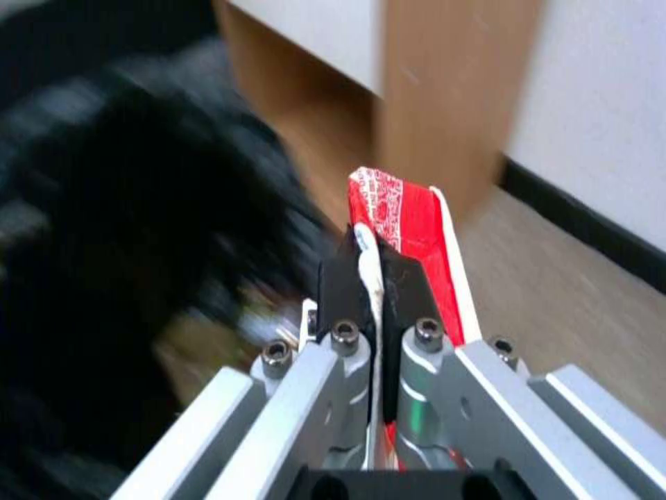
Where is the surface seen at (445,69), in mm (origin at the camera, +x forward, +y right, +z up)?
(398, 132, 161)

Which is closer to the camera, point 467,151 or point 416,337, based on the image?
point 416,337

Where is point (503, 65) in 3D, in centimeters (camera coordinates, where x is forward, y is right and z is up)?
(48.6, 24.5, 20.2)

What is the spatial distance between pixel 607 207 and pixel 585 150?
0.081 m

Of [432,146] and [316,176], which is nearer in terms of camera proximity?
[432,146]

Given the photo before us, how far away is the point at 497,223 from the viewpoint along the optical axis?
2.067ft

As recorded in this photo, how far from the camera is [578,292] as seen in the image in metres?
0.541

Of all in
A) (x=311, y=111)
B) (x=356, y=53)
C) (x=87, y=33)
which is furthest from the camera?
(x=311, y=111)

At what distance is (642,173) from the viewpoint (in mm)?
486

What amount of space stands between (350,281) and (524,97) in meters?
0.595

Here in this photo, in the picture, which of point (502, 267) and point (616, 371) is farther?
point (502, 267)

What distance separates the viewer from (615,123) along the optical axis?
1.591ft

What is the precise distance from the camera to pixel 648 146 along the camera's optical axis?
0.467m

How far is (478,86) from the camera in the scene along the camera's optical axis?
0.463 meters

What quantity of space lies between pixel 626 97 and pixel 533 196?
0.613 ft

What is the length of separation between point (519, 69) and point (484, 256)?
9.08 inches

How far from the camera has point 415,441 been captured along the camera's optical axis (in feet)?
0.318

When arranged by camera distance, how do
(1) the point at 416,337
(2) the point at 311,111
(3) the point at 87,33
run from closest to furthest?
(1) the point at 416,337
(3) the point at 87,33
(2) the point at 311,111

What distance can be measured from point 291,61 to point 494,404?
28.56 inches

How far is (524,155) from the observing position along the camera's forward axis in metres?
0.617

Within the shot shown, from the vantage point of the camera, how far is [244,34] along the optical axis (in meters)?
0.618

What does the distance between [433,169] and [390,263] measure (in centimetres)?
38.7

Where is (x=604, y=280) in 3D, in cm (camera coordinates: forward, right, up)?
(54.6, 44.0, -3.5)
